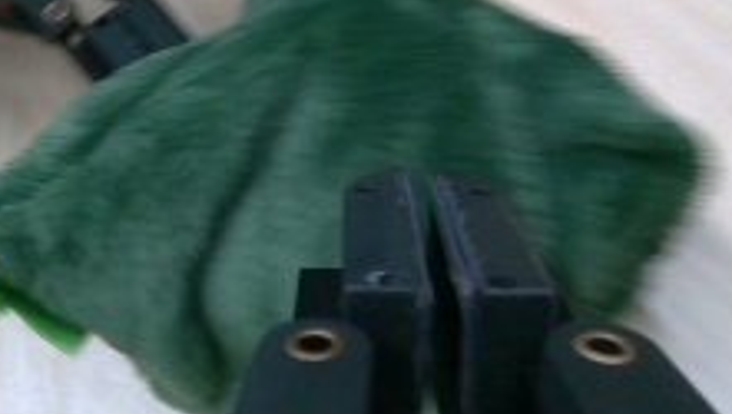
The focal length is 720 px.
Query: The plush at pixel (306, 160) closer than 0.1 meters to the lens?
A: No
B: Yes
Result: A: No
Query: Distance of the plush at pixel (306, 160) relative to point (154, 114)?
A: 0.071 meters
B: 0.036 meters
Result: B: 0.036 meters
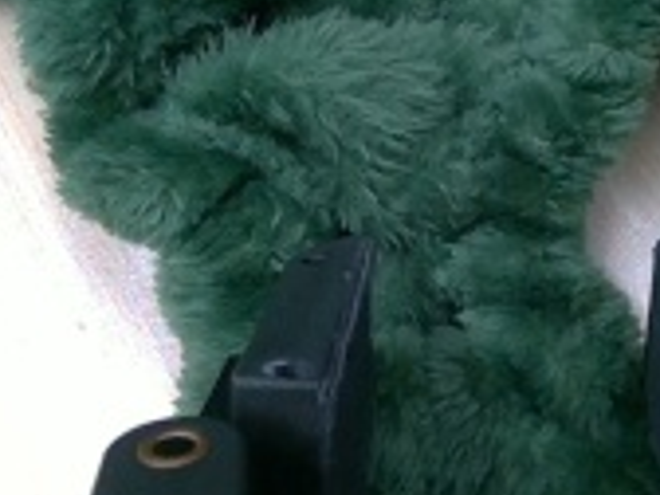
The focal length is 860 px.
Query: Point (49, 5) closer than 0.21 meters to the lens?
A: Yes
B: No
Result: A: Yes
Query: Distance of point (339, 159) relative to the cloth at pixel (481, 422)?
A: 0.010 meters
B: 0.035 meters
C: 0.019 meters
Result: B: 0.035 meters
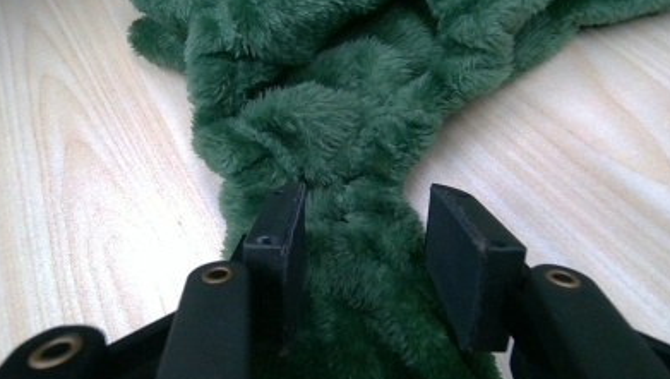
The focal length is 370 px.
Query: Point (557, 203) closer than 0.3 meters to the lens?
A: No
B: Yes
Result: B: Yes
Query: Distance of the cloth at pixel (328, 108) relative to point (557, 203)?
A: 0.055 meters
B: 0.081 meters
Result: B: 0.081 meters
